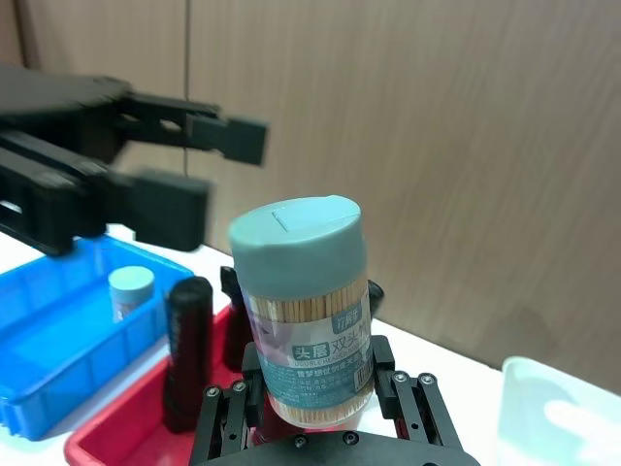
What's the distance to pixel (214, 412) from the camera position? about 12.9 cm
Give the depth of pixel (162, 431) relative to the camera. about 37.7 cm
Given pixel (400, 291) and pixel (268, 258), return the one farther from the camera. pixel (400, 291)
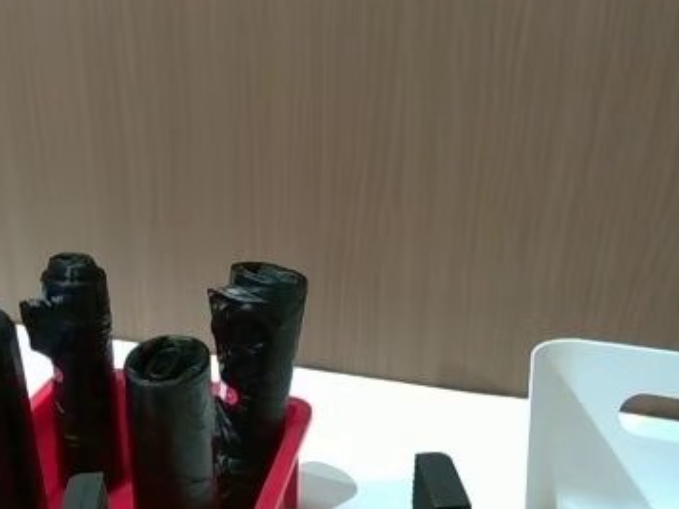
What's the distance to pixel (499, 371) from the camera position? about 63.1 cm
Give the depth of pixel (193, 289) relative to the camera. about 65.6 cm
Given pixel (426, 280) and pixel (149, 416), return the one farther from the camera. pixel (426, 280)
